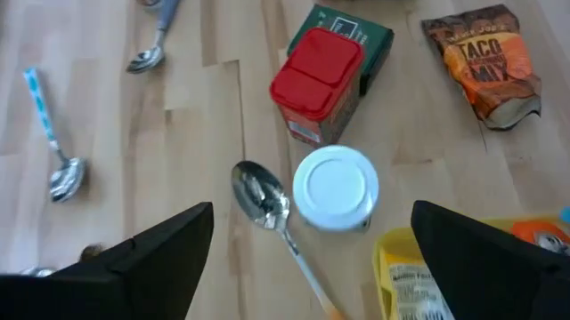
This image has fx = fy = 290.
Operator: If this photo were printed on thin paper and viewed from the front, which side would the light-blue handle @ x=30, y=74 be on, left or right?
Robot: left
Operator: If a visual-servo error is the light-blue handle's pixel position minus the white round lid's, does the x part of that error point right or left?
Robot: left
